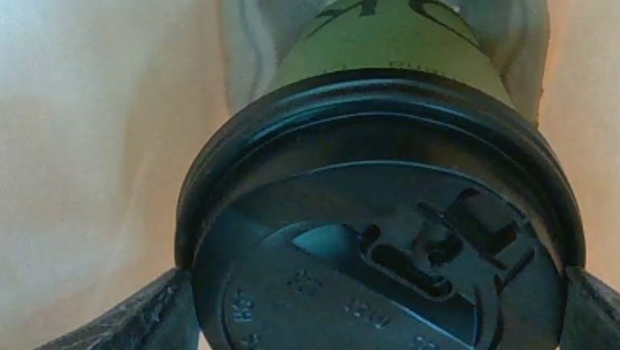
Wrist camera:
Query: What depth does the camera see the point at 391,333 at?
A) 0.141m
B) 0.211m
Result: A) 0.141m
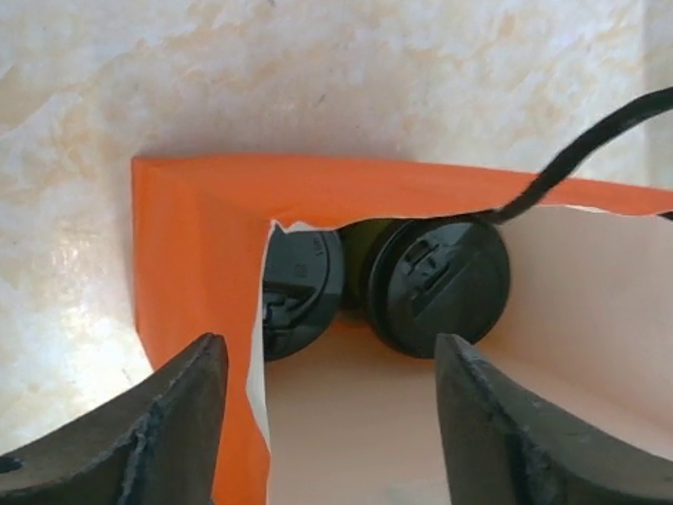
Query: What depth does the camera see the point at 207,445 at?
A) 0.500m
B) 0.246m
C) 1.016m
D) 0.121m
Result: D) 0.121m
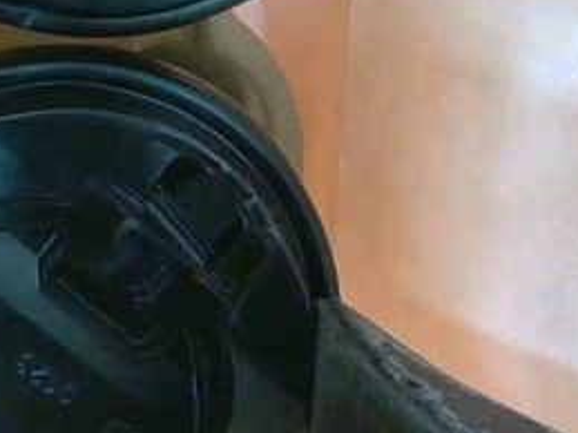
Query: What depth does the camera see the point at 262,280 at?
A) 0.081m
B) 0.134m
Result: B) 0.134m
